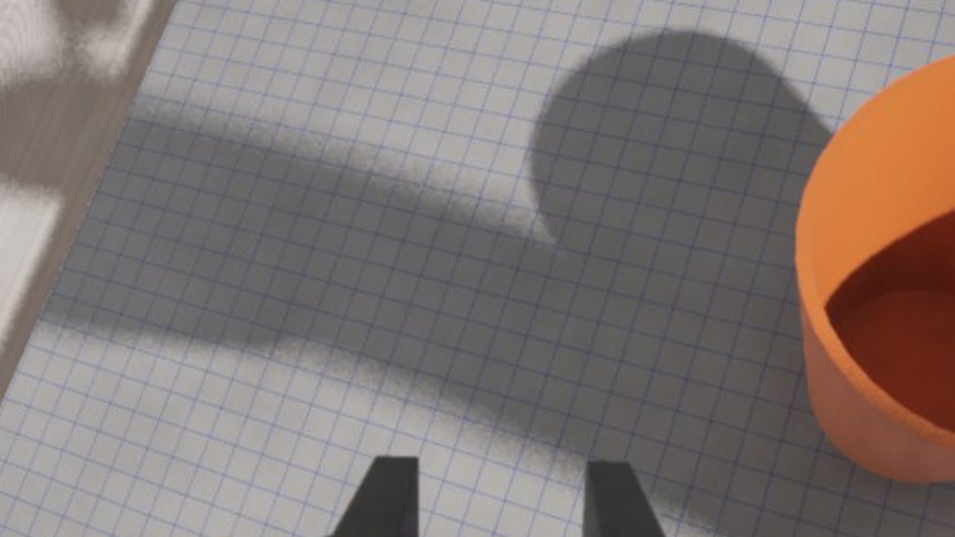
Is the gap between the fingertips and the cup smaller than 14cm? Answer in JSON. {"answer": false}
Left or right of the claw is point (x=946, y=36)? Answer in JSON. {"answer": "right"}
how far ahead of the gripper tips is point (x=740, y=507) along its axis
[cm] Answer in JSON. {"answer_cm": 11.2}
Could you work out how far sideways the hand needs to shift to line up with point (x=740, y=507)? [cm] Answer in JSON. Use signs: + is left. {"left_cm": -7.1}
